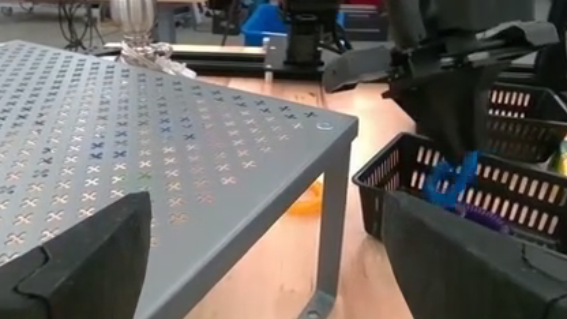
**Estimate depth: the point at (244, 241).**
16.1cm

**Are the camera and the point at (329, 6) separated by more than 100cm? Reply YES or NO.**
NO

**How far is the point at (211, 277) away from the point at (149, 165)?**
6.9cm

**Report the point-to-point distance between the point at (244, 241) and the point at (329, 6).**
55.1cm

